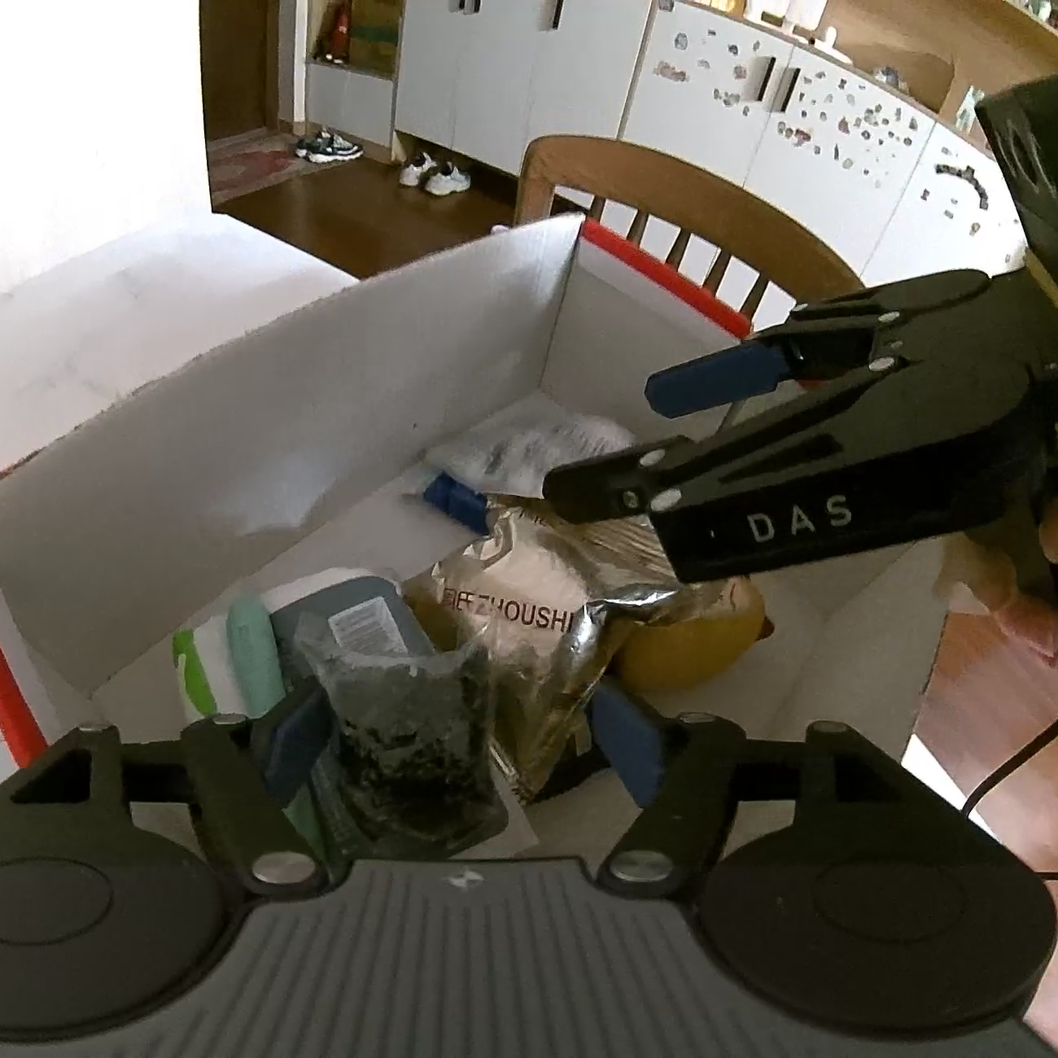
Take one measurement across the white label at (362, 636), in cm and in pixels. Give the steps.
Real span ~ 1.8 cm
Edge pixels: (340, 646), (396, 623)
Span in the image = sqrt((396 - 340)**2 + (646 - 623)**2) = 61 px
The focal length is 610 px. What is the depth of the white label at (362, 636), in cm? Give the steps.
Depth = focal length * real span / span in the image = 610 * 1.8 / 61 = 18.0 cm
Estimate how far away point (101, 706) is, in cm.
20.0
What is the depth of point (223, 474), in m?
0.195
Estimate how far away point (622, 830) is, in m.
0.201
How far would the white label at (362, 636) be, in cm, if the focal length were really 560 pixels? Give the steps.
Depth = focal length * real span / span in the image = 560 * 1.8 / 61 = 16.5 cm
